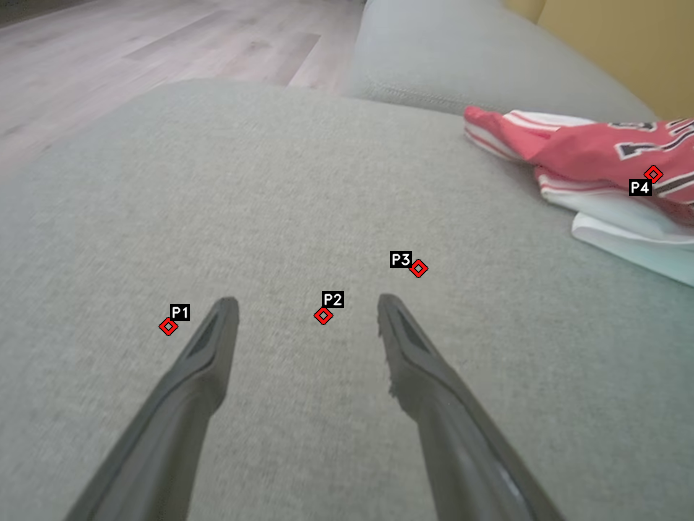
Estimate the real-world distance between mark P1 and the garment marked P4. Around 28.8 cm.
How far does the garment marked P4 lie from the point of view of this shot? Around 22.7 cm.
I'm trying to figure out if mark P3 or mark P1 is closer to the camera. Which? Mark P1.
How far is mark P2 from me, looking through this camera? Around 17.1 cm.
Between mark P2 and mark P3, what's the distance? Around 6.2 cm.
